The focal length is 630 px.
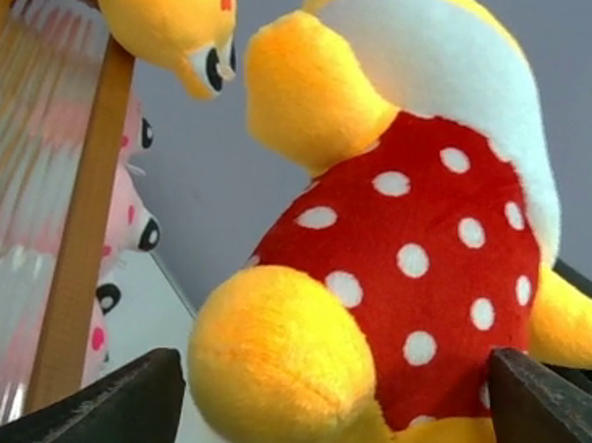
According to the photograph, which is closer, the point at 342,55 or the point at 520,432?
the point at 520,432

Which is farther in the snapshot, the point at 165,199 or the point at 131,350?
the point at 165,199

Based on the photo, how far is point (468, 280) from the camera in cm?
14.7

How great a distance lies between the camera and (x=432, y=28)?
17.3 cm

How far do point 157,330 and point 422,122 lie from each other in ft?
2.136

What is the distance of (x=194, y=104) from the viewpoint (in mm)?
839

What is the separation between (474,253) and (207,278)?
0.745 m

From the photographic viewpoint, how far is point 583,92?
614 millimetres

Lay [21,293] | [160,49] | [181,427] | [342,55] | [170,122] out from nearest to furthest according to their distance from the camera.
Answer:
[342,55] < [21,293] < [160,49] < [181,427] < [170,122]

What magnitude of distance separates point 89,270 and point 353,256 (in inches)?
8.97

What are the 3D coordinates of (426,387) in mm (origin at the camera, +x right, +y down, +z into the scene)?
(28, 36, 133)

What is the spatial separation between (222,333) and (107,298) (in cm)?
39.3

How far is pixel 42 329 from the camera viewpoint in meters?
0.298

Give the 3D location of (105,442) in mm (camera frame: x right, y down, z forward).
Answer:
(-32, 37, 106)

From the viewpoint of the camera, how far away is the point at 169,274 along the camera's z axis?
848mm

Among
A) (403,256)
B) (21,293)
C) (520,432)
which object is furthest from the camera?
(21,293)

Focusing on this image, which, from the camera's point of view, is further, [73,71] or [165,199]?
[165,199]

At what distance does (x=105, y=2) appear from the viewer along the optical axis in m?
0.445

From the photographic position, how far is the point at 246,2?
30.64 inches

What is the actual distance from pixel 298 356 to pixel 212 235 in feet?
2.473

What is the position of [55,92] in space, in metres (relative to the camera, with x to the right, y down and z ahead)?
(-0.148, -0.078, 0.418)

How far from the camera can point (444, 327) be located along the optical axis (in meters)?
0.139

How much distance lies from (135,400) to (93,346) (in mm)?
272
